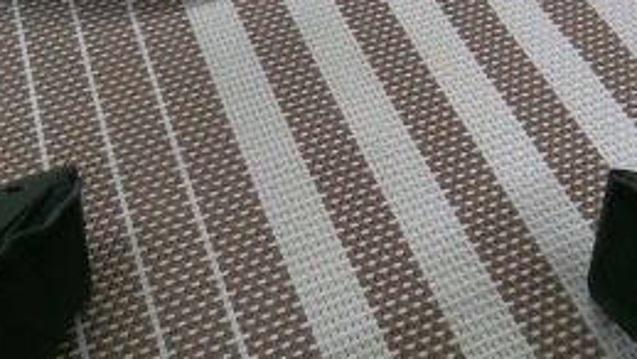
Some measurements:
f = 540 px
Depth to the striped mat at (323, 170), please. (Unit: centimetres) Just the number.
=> 10.7
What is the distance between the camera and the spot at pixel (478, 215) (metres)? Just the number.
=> 0.105
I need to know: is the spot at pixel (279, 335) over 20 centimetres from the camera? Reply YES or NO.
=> NO
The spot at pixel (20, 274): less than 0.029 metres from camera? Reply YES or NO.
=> NO
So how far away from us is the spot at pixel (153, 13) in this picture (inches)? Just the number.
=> 4.8
